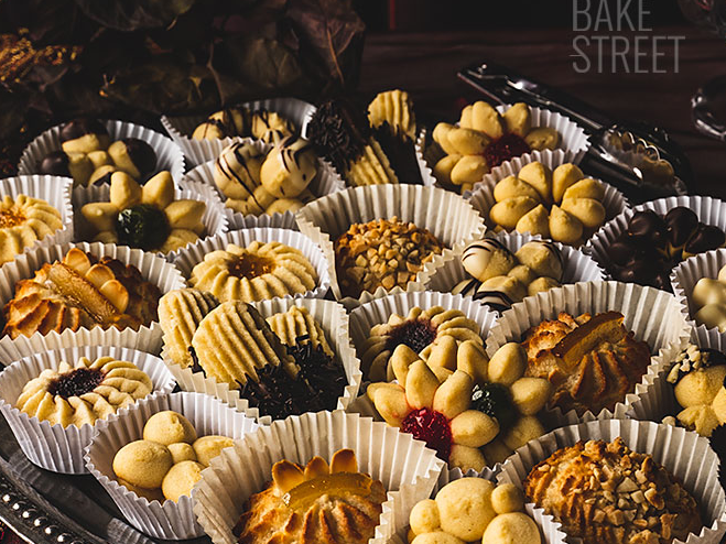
width of the flower-shaped cookie at (466, 404):
2 in
depth to the metal serving tongs:
28 in
the pleated paper baking cup at (302, 446) observed depth:
22 in
direct distance the metal serving tongs at (609, 140)–the plate of cookies at (355, 380):
7 in
